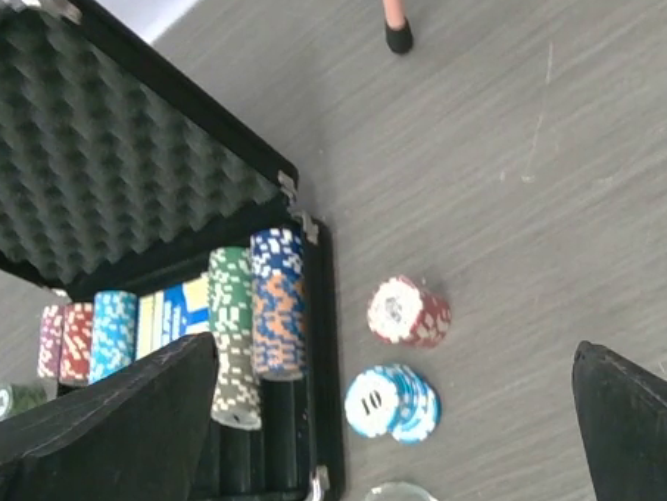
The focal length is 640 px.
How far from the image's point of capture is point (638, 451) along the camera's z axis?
3.99 inches

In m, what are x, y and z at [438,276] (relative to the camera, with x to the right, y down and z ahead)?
(0.071, 0.017, 0.423)

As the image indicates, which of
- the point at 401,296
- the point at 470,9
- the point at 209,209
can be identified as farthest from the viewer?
the point at 209,209

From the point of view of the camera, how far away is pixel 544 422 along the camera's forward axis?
35.3 cm

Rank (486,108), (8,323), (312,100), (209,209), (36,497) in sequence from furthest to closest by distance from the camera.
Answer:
(8,323)
(312,100)
(209,209)
(486,108)
(36,497)

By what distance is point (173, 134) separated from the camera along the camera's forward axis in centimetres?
43.2

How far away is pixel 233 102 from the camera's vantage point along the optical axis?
0.611 meters

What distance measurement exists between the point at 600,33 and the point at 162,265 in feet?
1.228

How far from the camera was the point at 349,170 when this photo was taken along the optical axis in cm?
49.8

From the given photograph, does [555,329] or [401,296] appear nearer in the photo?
[555,329]

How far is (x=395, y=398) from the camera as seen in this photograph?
0.383 meters

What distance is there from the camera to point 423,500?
0.381 m

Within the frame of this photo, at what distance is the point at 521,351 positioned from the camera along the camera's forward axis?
372mm

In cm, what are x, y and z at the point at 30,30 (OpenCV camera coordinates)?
(-16.0, -11.7, 36.2)

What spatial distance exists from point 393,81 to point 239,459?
30.6 centimetres

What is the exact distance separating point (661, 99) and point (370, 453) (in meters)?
0.287

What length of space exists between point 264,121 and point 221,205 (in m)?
0.115

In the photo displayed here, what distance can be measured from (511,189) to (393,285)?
3.91 inches

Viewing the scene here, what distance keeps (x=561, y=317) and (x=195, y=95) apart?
0.260m

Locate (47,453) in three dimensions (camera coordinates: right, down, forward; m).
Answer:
(-0.036, 0.026, 0.084)

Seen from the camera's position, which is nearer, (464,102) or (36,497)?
(36,497)

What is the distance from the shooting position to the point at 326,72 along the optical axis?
1.781 ft
